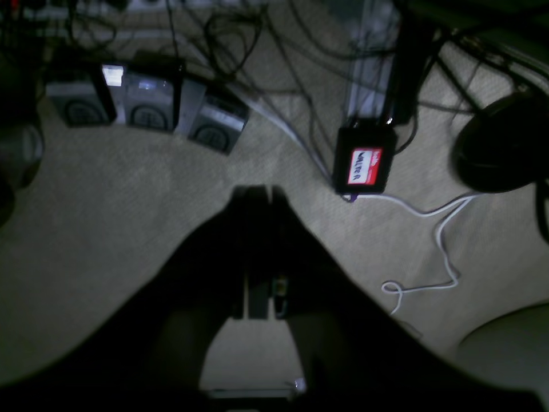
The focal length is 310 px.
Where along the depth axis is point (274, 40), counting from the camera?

The camera is 475 mm from point (274, 40).

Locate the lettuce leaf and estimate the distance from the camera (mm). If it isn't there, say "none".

none

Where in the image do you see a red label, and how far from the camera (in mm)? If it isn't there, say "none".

(364, 163), 541 mm

